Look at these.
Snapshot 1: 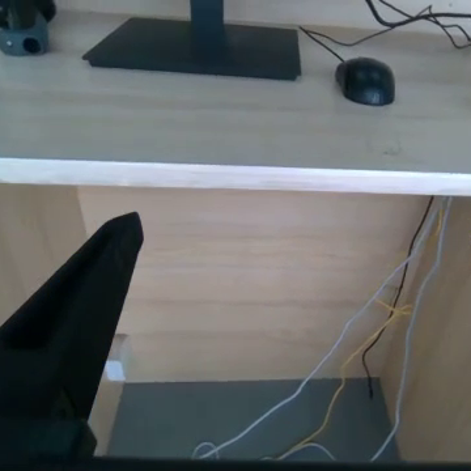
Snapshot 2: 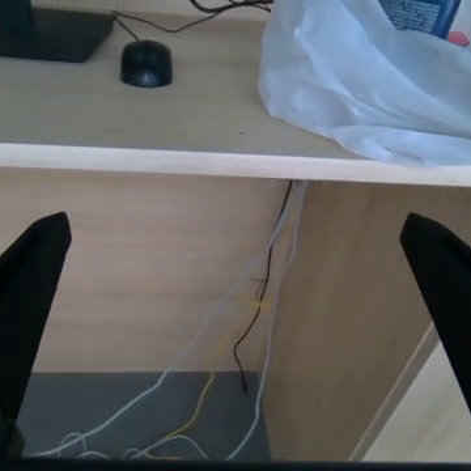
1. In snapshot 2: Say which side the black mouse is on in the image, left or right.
Left
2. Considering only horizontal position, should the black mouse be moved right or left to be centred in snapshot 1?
Left
